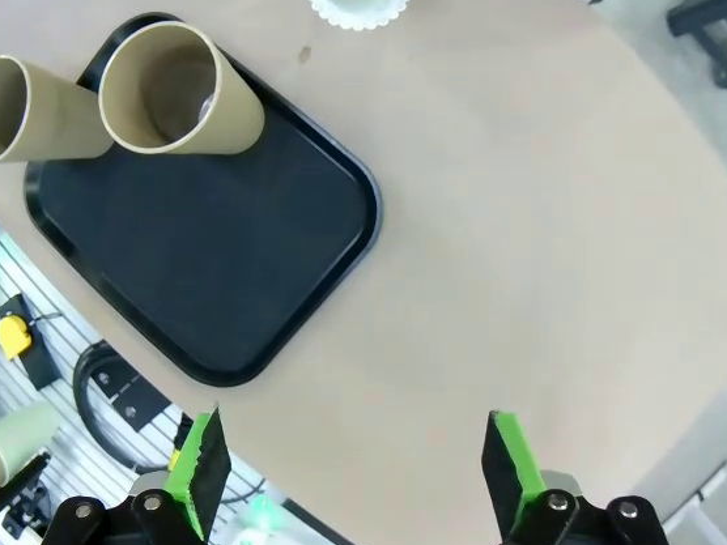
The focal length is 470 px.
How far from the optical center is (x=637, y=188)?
41.4cm

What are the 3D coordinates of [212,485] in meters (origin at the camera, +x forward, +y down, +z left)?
(0.115, 0.057, 0.040)

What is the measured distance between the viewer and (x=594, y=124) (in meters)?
0.407

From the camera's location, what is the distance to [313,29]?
1.318 ft

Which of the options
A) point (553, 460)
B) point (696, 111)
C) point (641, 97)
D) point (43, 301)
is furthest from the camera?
point (696, 111)

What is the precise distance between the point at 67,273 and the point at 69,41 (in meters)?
0.260

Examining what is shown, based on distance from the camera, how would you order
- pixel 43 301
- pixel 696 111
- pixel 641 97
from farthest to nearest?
pixel 696 111, pixel 43 301, pixel 641 97

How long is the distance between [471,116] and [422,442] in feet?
1.052

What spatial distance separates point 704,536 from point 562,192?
2.034 m

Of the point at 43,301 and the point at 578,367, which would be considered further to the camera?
the point at 43,301

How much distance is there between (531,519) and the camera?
3.41 inches

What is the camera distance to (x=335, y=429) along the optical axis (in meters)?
0.461

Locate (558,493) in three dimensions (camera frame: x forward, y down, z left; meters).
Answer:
(0.095, 0.050, -0.046)

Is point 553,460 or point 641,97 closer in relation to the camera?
point 641,97

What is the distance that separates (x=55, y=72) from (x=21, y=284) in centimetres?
35.6

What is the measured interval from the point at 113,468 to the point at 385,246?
576 millimetres

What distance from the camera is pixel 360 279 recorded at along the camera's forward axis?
0.437 m

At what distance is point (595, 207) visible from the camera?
1.374 feet

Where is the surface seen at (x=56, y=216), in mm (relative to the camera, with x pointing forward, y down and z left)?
(434, -64, 328)

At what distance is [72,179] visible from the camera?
1.401ft

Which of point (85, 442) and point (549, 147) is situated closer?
point (549, 147)

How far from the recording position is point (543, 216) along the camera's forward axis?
422mm

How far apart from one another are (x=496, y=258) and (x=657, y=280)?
0.596ft
